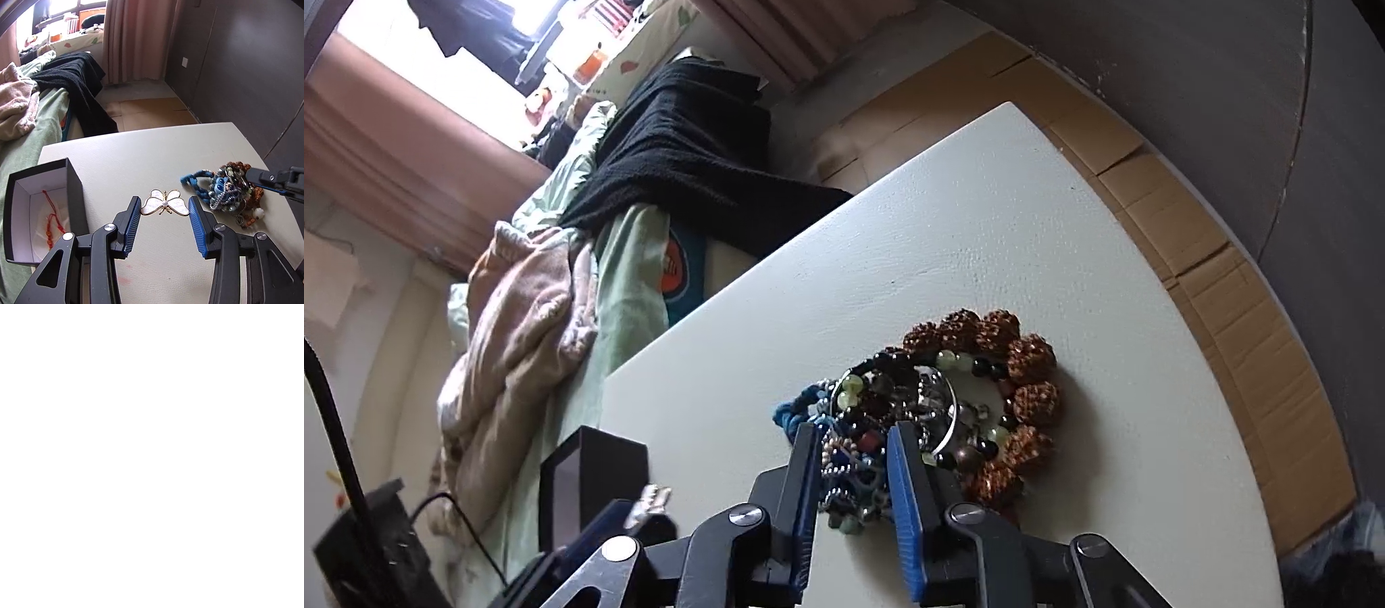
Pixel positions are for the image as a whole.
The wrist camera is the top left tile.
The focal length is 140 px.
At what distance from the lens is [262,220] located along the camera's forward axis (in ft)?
0.512

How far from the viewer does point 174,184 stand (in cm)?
19.9

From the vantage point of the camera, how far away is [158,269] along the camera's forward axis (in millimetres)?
121

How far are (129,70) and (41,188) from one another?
4.800 feet

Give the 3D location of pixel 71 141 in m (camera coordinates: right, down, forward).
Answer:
(-0.153, -0.021, 0.241)

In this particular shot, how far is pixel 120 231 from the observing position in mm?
76

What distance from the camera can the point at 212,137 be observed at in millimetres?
271

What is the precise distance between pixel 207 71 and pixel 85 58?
2.749ft

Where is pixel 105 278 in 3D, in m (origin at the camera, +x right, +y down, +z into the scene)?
(-0.021, 0.051, 0.040)

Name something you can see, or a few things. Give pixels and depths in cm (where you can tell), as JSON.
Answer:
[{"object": "black cloth", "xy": [76, 84], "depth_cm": 50.1}, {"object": "red cord bracelet", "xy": [52, 222]}, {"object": "pink blanket", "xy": [6, 105]}, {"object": "open black box", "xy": [41, 209]}, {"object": "white table", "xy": [139, 159], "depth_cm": 22.5}, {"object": "dark wall", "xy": [256, 70], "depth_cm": 45.9}]

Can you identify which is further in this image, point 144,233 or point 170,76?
point 170,76

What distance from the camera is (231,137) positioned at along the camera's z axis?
0.277 metres

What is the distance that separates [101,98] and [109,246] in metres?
1.351

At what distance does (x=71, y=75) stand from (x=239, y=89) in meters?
0.814

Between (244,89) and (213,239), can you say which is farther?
(244,89)

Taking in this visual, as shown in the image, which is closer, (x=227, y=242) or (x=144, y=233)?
(x=227, y=242)

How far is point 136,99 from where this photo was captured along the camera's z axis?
4.004ft

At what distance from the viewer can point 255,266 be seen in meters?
0.040
